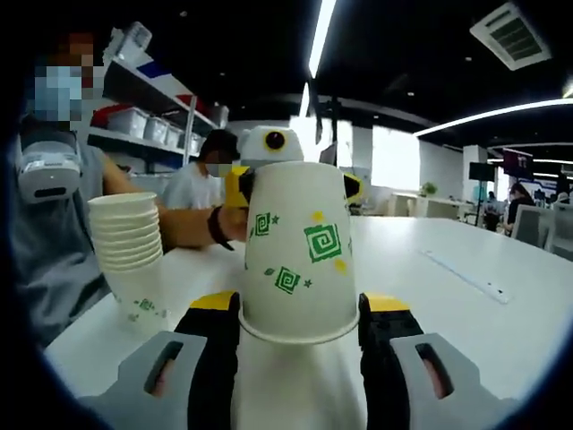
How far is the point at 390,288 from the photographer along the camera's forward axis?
0.807ft

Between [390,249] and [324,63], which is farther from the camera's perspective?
[324,63]

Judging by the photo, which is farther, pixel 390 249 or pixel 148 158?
pixel 148 158

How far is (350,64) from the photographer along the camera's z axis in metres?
2.340

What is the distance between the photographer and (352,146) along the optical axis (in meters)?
4.851

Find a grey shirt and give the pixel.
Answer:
(44, 225)

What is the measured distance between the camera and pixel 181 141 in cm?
196.5

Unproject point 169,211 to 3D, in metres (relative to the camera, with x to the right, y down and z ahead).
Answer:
(-0.288, 0.004, 0.370)

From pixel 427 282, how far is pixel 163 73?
335.2cm

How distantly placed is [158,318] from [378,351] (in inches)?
6.92

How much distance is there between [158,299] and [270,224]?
135mm

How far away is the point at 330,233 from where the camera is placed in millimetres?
83

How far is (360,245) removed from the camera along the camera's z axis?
0.448m

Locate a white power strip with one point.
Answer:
(461,272)

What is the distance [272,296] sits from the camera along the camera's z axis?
0.079 metres

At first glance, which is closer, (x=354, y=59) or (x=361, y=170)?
(x=354, y=59)

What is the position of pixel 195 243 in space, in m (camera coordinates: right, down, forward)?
(-0.203, 0.068, 0.348)

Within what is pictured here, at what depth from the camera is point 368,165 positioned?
4881 millimetres

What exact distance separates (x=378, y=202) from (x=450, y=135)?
11.222ft
